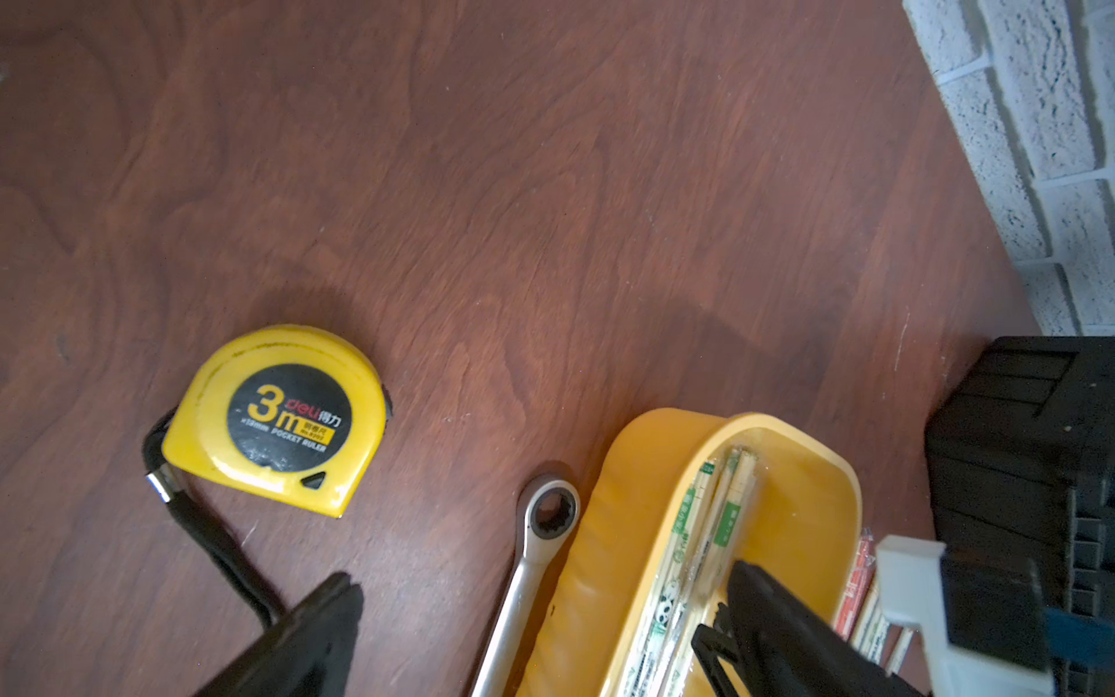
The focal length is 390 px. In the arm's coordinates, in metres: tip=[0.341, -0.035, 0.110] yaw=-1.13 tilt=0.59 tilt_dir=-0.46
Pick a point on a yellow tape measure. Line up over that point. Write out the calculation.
Yellow tape measure: pixel (277, 416)
Going straight down, the gripper lands at: (454, 446)
Error right in the picture ≈ -0.063 m
Error up in the picture ≈ 0.028 m
Picture right, in the arm's axes = (cos(yaw), sin(yaw)) = (cos(-1.13), sin(-1.13)) = (0.427, -0.904)
Picture up, in the arm's axes = (-sin(yaw), cos(yaw)) = (0.904, 0.427)
Move = error right × picture right + error up × picture up = -0.063 × (0.427, -0.904) + 0.028 × (0.904, 0.427) = (-0.002, 0.069) m
Target = tip + move = (0.341, -0.035) + (-0.002, 0.069) = (0.339, 0.034) m
Distance to move = √((-0.002)² + 0.069²) = 0.069 m
Lined up to begin with (within 0.02 m)? 0.069 ≥ 0.02, so no
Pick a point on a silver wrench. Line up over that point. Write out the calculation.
Silver wrench: pixel (532, 567)
Going straight down, the gripper lands at: (454, 446)
Error right in the picture ≈ 0.035 m
Error up in the picture ≈ -0.064 m
Picture right, in the arm's axes = (cos(yaw), sin(yaw)) = (cos(-1.13), sin(-1.13)) = (0.427, -0.904)
Picture up, in the arm's axes = (-sin(yaw), cos(yaw)) = (0.904, 0.427)
Move = error right × picture right + error up × picture up = 0.035 × (0.427, -0.904) + (-0.064) × (0.904, 0.427) = (-0.043, -0.059) m
Target = tip + move = (0.341, -0.035) + (-0.043, -0.059) = (0.298, -0.094) m
Distance to move = √((-0.043)² + (-0.059)²) = 0.073 m
Lined up to begin with (within 0.02 m)? 0.073 ≥ 0.02, so no
